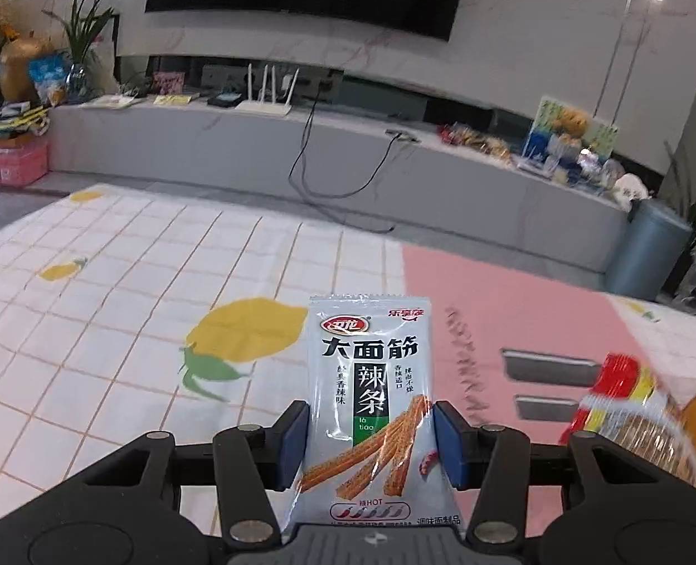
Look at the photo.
Q: Is the silver spicy-strip packet seen at (371, 386) less than 0.06 meters from the camera? (Y/N)
A: N
Q: Is the tabletop seen at (95, 302) less than 0.77 meters from the camera? (Y/N)
A: Y
Q: Is the spot at (257, 85) less than 3 meters from the camera? (Y/N)
A: Y
Q: Is the spot at (656, 19) less than 0.57 meters from the camera? (Y/N)
A: N
Q: Is the spot at (599, 288) less than 1 meter from the camera? (Y/N)
A: N
